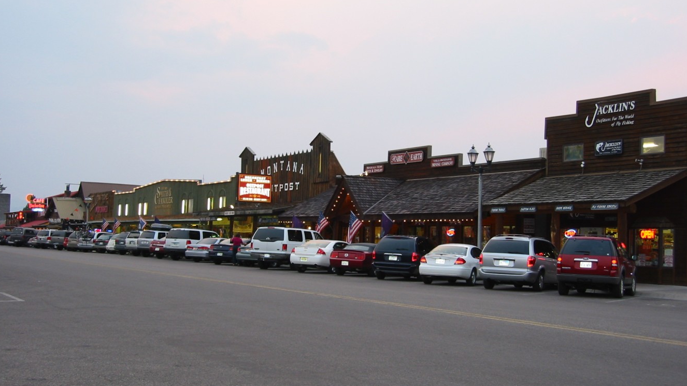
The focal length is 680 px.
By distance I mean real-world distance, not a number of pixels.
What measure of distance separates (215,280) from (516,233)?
15.4 metres

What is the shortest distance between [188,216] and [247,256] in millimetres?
30765

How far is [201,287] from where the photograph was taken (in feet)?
59.4

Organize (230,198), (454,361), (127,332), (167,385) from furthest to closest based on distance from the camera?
(230,198)
(127,332)
(454,361)
(167,385)

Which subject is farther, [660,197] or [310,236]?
[310,236]

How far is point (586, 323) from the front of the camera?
12402 mm

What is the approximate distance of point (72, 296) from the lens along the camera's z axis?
15158 millimetres

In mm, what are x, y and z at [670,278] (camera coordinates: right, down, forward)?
(11936, 3125, 24856)

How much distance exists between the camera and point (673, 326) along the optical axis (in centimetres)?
1252

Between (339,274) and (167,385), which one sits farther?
(339,274)

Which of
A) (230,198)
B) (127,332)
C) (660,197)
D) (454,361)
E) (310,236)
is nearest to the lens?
(454,361)

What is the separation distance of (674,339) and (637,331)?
854mm

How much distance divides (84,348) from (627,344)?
766cm

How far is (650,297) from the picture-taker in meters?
20.2

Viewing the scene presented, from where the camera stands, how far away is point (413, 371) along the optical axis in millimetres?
7727

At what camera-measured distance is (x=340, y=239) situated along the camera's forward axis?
41.2 meters

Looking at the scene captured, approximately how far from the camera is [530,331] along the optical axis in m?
11.0

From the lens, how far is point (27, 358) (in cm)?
809

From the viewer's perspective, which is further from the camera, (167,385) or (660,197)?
(660,197)

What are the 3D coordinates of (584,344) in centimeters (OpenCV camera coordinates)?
(349, 220, 987)

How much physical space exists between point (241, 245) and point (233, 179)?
2116 cm

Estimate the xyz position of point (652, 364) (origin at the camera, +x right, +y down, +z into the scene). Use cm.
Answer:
(387, 215, 852)

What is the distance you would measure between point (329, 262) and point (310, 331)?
17.3 m
